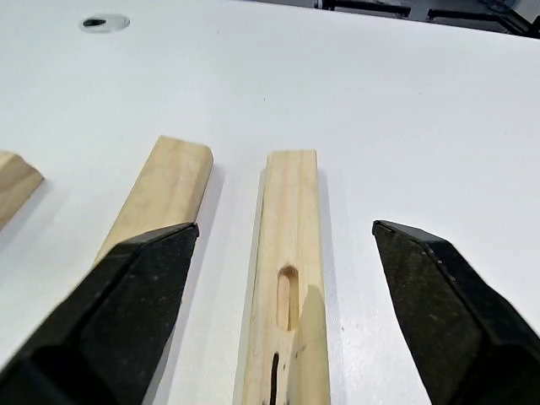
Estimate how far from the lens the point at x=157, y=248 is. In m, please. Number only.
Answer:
0.073
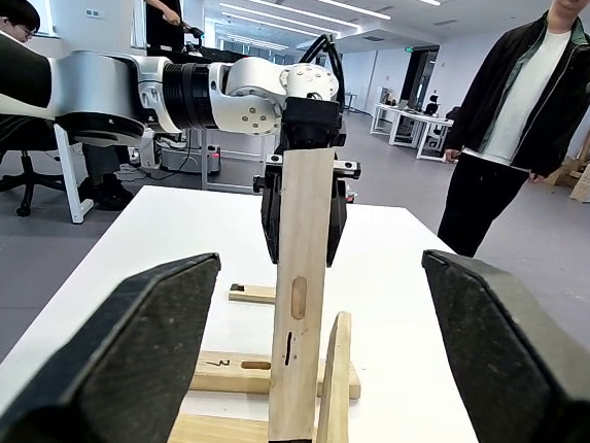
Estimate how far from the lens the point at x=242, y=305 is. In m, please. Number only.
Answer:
0.429
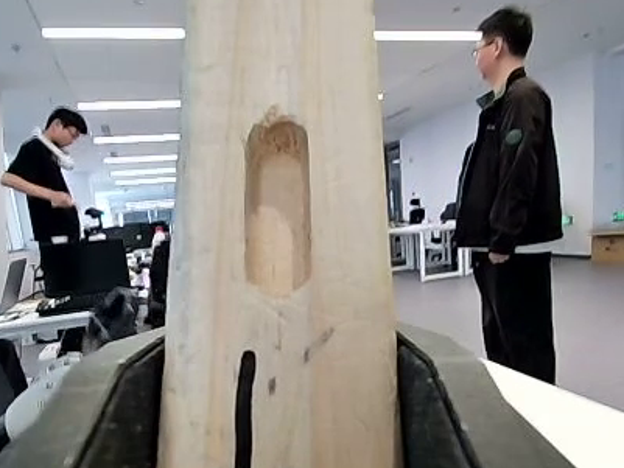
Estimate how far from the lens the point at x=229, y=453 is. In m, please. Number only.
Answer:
0.067
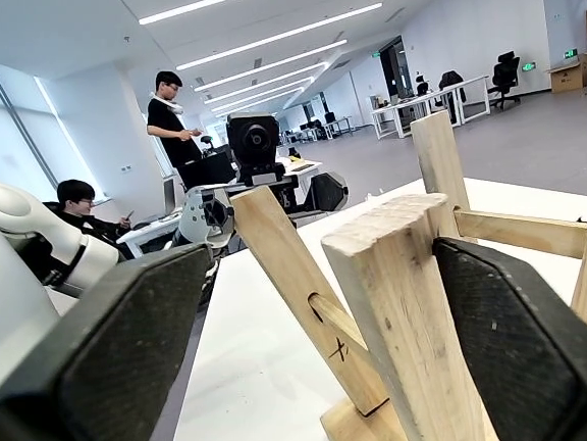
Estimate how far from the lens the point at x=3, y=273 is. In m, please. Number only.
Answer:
0.283
